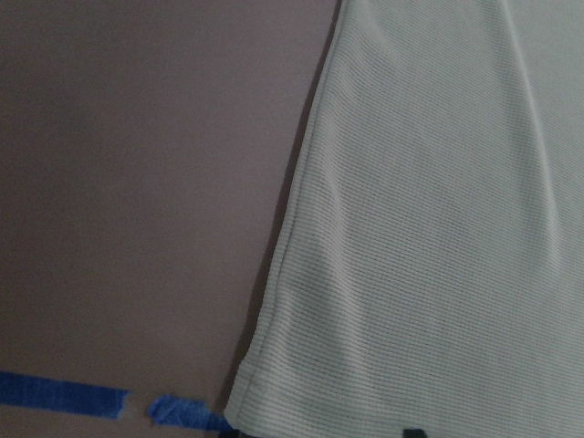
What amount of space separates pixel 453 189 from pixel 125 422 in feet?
0.616

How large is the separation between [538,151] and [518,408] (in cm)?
14.6

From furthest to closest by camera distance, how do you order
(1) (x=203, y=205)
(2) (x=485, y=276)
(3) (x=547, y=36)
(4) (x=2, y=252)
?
(3) (x=547, y=36)
(2) (x=485, y=276)
(1) (x=203, y=205)
(4) (x=2, y=252)

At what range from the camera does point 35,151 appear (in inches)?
6.13

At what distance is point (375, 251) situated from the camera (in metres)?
0.204

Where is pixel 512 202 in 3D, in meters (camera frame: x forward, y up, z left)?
(0.243, 0.011, -0.126)

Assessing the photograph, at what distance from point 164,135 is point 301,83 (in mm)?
71

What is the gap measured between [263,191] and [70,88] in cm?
8.6

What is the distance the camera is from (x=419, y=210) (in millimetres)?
217

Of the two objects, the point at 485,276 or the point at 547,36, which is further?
the point at 547,36

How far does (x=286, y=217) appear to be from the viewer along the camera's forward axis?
0.619ft

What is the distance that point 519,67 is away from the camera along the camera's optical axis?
0.263 metres

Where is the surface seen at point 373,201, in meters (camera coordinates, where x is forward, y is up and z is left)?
(0.208, 0.010, -0.040)

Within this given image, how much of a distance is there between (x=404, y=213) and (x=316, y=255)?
5.5cm

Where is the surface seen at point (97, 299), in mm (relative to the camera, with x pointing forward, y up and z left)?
(155, -29, 72)

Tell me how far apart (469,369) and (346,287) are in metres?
0.079

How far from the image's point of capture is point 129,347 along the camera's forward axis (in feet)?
0.514

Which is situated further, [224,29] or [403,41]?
[403,41]

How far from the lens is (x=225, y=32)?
0.193 meters

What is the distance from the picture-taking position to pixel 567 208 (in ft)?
0.853

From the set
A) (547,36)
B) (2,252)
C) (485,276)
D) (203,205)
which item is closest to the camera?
(2,252)

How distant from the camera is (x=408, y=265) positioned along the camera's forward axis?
0.687 ft

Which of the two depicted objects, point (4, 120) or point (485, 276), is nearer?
point (4, 120)
